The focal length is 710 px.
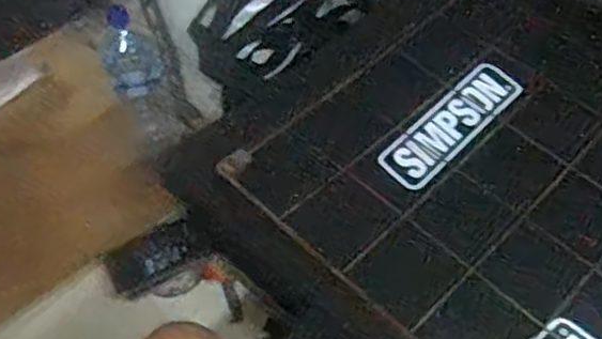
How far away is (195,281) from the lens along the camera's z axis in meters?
1.154

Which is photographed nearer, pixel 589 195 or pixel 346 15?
pixel 589 195

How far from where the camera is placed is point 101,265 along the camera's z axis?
1.160 m

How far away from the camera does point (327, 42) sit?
1212 millimetres

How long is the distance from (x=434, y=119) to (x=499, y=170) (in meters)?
0.119

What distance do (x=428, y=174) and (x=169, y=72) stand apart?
543mm

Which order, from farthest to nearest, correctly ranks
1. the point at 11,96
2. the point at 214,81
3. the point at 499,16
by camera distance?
the point at 11,96
the point at 214,81
the point at 499,16

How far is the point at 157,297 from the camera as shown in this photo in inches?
44.35

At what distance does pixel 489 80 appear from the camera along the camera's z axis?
3.232 feet

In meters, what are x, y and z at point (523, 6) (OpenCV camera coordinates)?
(0.344, -0.251, 1.069)

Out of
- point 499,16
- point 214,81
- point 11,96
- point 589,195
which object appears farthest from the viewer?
point 11,96

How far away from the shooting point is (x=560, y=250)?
809 millimetres

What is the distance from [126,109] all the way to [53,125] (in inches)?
5.37

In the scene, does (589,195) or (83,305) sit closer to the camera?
(589,195)

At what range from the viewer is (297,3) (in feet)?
3.827

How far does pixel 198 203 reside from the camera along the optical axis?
3.763 ft

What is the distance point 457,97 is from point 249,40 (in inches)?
14.90

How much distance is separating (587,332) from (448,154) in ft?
0.920

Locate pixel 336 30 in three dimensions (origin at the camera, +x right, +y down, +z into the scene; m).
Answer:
(0.061, -0.239, 1.208)

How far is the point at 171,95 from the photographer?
125.3 centimetres

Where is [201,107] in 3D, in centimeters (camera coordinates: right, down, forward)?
(-17.1, -10.7, 122.8)

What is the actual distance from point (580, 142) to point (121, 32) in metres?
0.691
